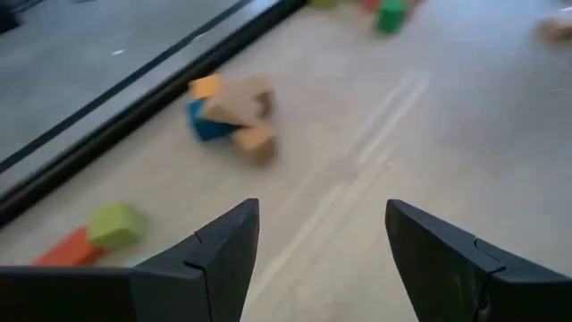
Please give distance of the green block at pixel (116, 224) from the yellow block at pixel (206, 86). approx 16.0 cm
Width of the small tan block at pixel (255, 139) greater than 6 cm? No
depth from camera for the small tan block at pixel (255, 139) About 27.4 cm.
